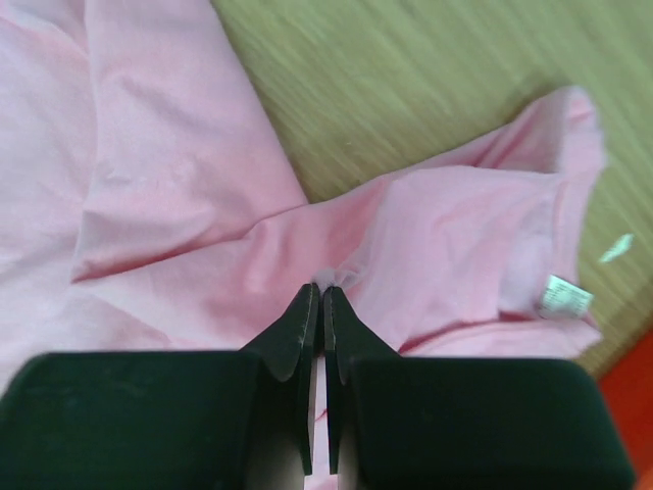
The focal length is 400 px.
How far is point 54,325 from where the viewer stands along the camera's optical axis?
8.58 inches

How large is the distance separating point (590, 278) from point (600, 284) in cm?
1.2

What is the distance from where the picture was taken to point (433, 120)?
0.24 m

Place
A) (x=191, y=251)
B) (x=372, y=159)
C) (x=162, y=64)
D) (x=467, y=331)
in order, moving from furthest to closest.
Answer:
(x=467, y=331) → (x=372, y=159) → (x=191, y=251) → (x=162, y=64)

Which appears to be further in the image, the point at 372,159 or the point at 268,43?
the point at 372,159

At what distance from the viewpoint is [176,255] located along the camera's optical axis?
0.21 metres

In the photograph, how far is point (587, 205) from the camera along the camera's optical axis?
0.904 ft

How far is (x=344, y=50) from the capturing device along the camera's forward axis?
21.9cm

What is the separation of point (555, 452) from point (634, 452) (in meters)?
0.32

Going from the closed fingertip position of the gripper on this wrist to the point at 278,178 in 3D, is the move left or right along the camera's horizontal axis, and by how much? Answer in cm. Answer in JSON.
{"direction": "left", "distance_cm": 2.4}

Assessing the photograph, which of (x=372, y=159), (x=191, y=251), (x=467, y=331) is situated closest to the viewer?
(x=191, y=251)

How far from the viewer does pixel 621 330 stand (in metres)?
0.31

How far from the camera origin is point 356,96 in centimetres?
22.7

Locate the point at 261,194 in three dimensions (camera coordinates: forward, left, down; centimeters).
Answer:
(21.7, 3.6, -2.7)

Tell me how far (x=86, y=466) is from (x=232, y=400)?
0.036 ft

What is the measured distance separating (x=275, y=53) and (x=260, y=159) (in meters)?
0.06

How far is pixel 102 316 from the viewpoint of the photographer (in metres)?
0.22

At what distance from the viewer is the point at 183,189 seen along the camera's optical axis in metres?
0.20

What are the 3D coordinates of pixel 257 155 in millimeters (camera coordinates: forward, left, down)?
(208, 37, -46)

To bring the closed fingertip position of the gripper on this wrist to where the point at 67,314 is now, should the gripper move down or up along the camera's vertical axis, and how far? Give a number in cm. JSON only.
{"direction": "down", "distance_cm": 2.1}

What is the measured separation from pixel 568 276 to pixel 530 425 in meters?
0.29

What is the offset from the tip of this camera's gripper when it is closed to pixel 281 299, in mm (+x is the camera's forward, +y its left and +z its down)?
(84, 25, 14)

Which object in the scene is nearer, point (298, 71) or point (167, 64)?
point (167, 64)

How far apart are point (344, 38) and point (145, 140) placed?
0.12 metres

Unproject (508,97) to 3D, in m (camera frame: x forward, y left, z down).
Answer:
(0.243, -0.111, -0.090)

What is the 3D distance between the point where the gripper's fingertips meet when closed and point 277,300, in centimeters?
8.8

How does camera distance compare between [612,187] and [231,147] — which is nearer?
[231,147]
